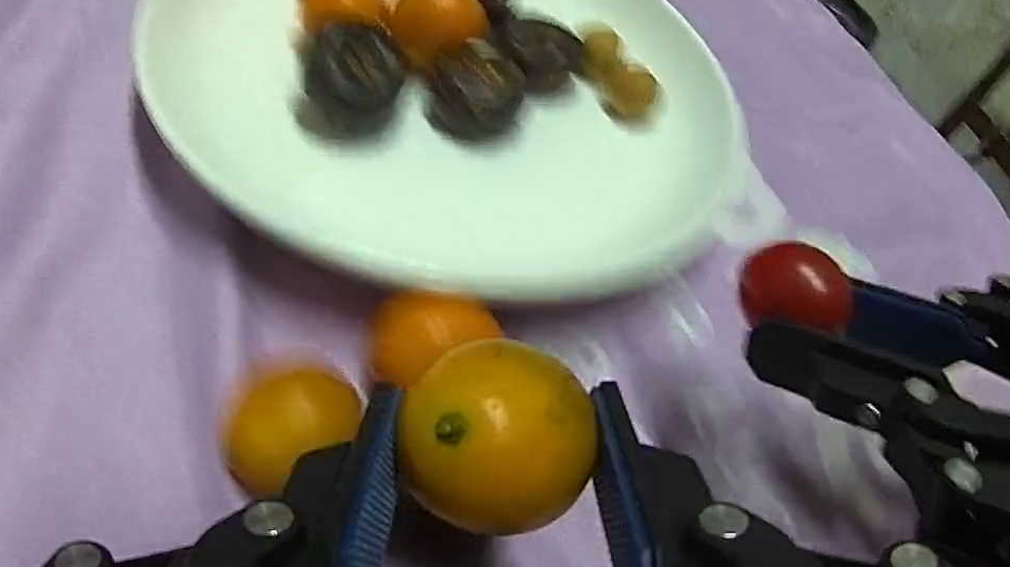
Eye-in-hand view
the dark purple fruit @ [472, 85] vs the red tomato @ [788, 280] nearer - The red tomato.
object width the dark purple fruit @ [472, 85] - 1.5 inches.
